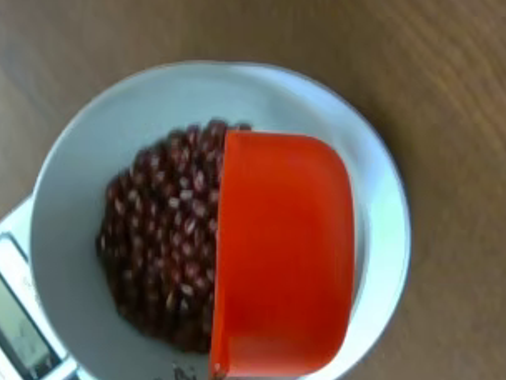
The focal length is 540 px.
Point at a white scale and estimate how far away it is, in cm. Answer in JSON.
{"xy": [0, 319], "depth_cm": 26.8}
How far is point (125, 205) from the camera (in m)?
0.227
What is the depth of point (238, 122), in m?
0.222
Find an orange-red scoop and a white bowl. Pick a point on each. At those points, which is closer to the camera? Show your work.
Orange-red scoop: pixel (283, 252), depth ≈ 9.9 cm
White bowl: pixel (74, 159), depth ≈ 20.5 cm
Comparison: 9.9 < 20.5
Closer: orange-red scoop
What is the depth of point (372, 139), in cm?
22.3
